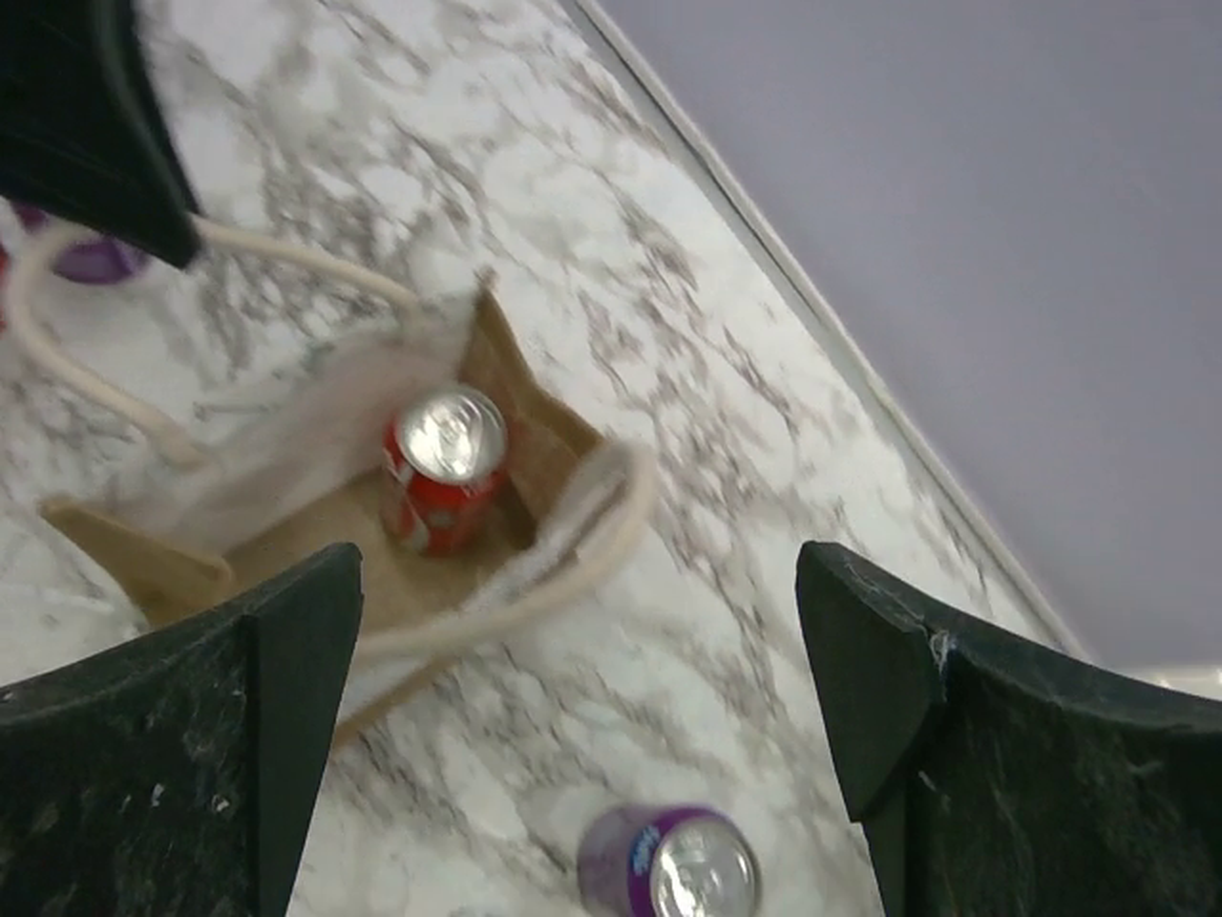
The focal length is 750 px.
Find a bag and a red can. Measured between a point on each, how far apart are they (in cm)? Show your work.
Bag: pixel (273, 478), depth ≈ 39.3 cm
Red can: pixel (447, 444), depth ≈ 37.5 cm
Offset across the image ≈ 9.7 cm
Depth offset = 39.3 - 37.5 = 1.8 cm
Distance = √(offset across the image² + depth offset²) = √(9.7² + 1.8²) = 9.9 cm
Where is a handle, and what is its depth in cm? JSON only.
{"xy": [58, 237], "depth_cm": 30.1}
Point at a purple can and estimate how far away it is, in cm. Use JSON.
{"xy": [652, 860], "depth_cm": 33.1}
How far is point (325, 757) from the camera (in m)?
0.13
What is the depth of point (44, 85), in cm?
24.9
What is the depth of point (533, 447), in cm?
39.6
